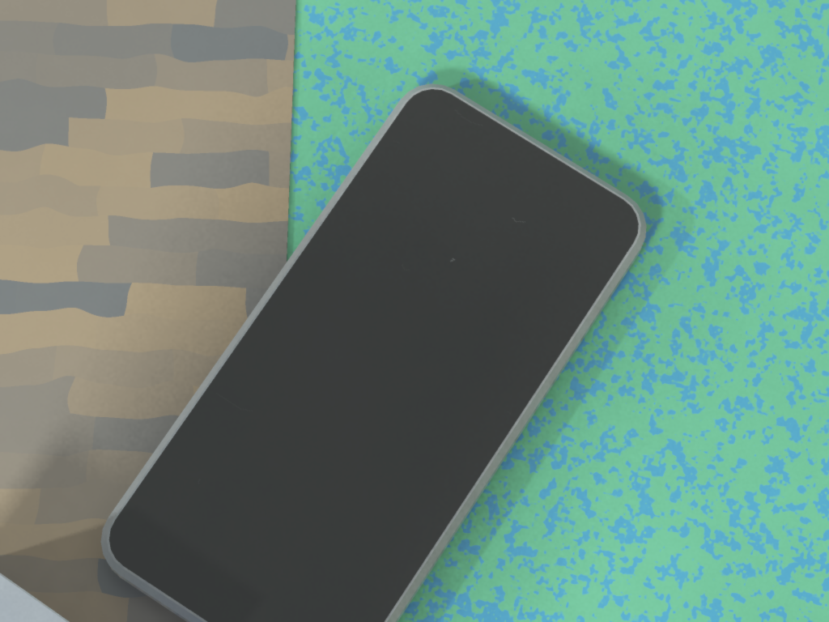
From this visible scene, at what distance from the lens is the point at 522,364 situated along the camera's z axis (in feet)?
1.867

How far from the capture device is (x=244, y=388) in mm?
566

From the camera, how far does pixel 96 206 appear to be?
587mm

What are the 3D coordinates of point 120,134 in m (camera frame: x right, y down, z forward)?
(-0.072, -0.043, 0.592)

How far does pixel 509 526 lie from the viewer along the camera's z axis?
0.568m

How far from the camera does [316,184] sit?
591 millimetres

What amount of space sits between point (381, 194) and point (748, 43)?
101 millimetres

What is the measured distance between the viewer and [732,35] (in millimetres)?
603

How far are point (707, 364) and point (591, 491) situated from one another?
0.042m

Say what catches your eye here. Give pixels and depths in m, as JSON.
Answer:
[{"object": "phone", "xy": [378, 376], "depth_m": 0.568}]

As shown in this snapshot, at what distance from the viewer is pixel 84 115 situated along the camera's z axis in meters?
0.594

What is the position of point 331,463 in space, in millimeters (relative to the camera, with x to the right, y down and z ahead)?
(-19, 35, 562)

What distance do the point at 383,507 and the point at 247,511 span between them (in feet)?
0.103

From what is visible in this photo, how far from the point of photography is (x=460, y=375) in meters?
0.568

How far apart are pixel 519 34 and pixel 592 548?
0.130 meters
